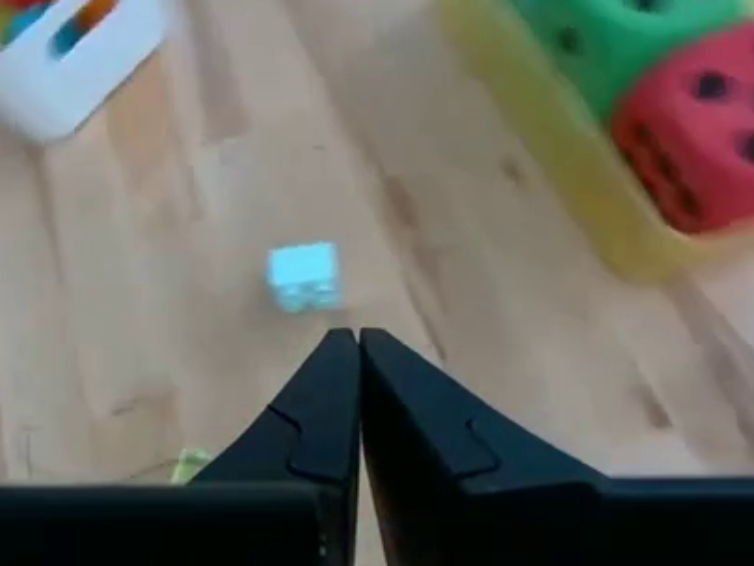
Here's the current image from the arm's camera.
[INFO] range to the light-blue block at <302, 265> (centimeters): 29.7
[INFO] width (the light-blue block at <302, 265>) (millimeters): 33
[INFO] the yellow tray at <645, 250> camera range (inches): 10.9
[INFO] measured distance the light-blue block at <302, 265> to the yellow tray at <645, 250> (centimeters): 15.8
